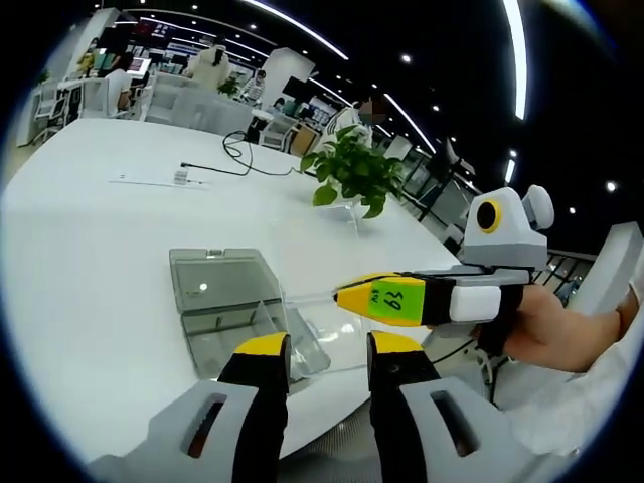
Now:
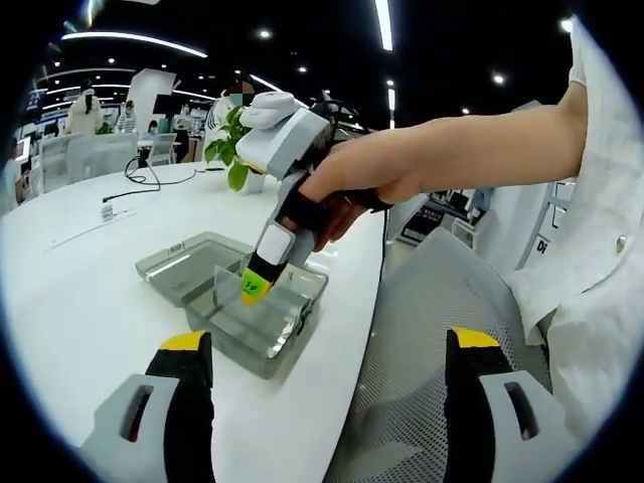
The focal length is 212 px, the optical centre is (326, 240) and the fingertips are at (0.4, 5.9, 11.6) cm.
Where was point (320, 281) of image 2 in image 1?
[325, 362]
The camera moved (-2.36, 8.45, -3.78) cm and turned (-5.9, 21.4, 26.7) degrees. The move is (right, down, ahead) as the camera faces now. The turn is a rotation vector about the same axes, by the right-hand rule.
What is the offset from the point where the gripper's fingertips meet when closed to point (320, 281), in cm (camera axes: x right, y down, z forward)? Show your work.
Match in image 1: (325, 362)
Lens distortion: too large to triangulate
Depth ≈ 29.1 cm
Right of the camera = (x − centre x) × depth ÷ focal length = (320 − 326) × 29.1 ÷ 212 = -0.8 cm
Down from the camera = (y − centre y) × depth ÷ focal length = (281 − 240) × 29.1 ÷ 212 = 5.6 cm
From the fingertips = (right, down, depth) − fingertips = (-0.8, 5.6, 29.1) − (0.4, 5.9, 11.6) = (-1.2, -0.3, 17.5) cm
Would the fingertips close on that exact spot? no
